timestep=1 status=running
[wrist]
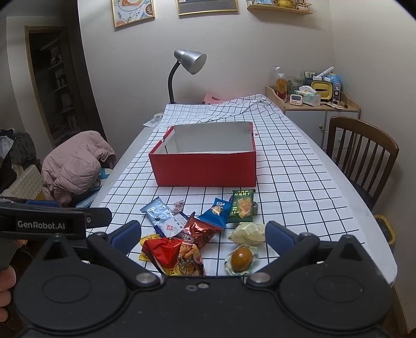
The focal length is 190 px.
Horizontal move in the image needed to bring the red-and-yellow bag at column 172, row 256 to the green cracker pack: right.
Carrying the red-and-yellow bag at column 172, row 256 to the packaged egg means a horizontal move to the right in the frame.
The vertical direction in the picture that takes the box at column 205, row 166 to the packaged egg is down.
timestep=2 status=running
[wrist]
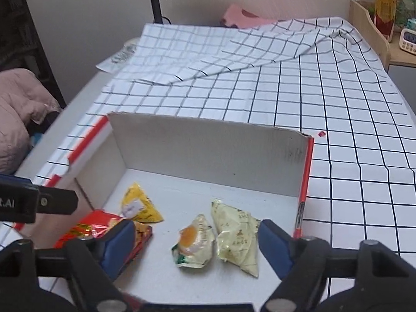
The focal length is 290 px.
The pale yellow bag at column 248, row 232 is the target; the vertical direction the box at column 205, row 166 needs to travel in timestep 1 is down.
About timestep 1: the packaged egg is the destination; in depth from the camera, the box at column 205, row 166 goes closer
